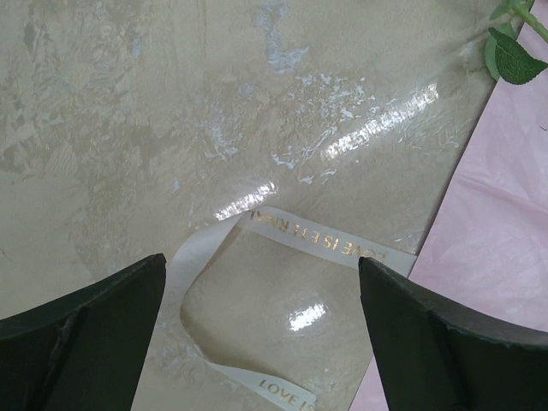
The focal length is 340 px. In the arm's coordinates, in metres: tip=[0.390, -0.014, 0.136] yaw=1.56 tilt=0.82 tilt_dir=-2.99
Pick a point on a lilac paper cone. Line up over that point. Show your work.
Lilac paper cone: pixel (484, 254)
Going straight down, the gripper lands at: (292, 234)
Gap right in the picture ≈ 0.146 m
Gap up in the picture ≈ -0.013 m
Picture right, in the arm's axes = (cos(yaw), sin(yaw)) = (cos(1.56), sin(1.56)) = (0.011, 1.000)
Picture up, in the arm's axes = (-sin(yaw), cos(yaw)) = (-1.000, 0.011)
Move = gap right · picture right + gap up · picture up = 0.146 · (0.011, 1.000) + (-0.013) · (-1.000, 0.011) = (0.015, 0.146) m
Goal = tip + move = (0.390, -0.014) + (0.015, 0.146) = (0.405, 0.132) m
Distance to move = √(0.015² + 0.146²) = 0.147 m
Lined up to begin with (within 0.02 m)? 0.147 ≥ 0.02, so no
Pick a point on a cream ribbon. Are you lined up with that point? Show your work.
Cream ribbon: pixel (339, 247)
Going straight down, the gripper lands at: (292, 234)
Gap right in the picture ≈ 0.038 m
Gap up in the picture ≈ -0.011 m
Picture right, in the arm's axes = (cos(yaw), sin(yaw)) = (cos(1.56), sin(1.56)) = (0.011, 1.000)
Picture up, in the arm's axes = (-sin(yaw), cos(yaw)) = (-1.000, 0.011)
Move = gap right · picture right + gap up · picture up = 0.038 · (0.011, 1.000) + (-0.011) · (-1.000, 0.011) = (0.011, 0.038) m
Goal = tip + move = (0.390, -0.014) + (0.011, 0.038) = (0.401, 0.024) m
Distance to move = √(0.011² + 0.038²) = 0.040 m
Lined up (within 0.02 m)? 0.040 ≥ 0.02, so no
